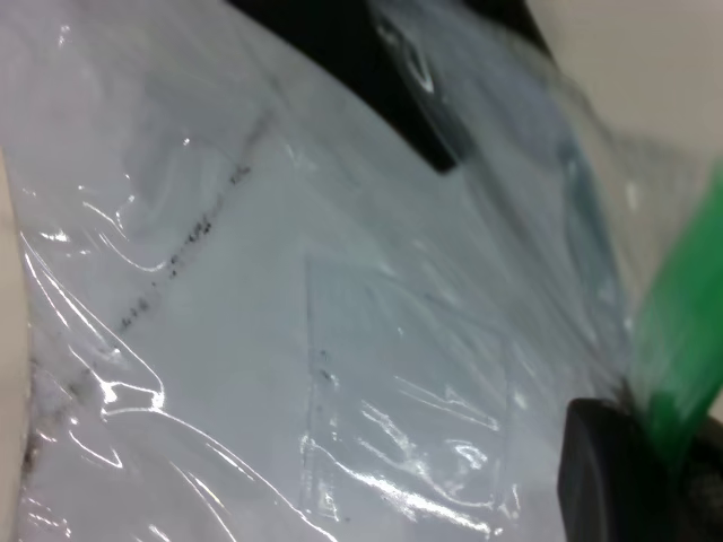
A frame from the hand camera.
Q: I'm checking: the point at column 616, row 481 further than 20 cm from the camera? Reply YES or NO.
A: NO
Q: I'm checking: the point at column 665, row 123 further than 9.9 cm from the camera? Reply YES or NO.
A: YES
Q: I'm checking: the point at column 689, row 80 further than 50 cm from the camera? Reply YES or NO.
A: NO
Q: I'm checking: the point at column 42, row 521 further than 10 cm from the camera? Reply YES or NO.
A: YES
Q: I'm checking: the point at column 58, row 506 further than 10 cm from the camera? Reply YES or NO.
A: YES
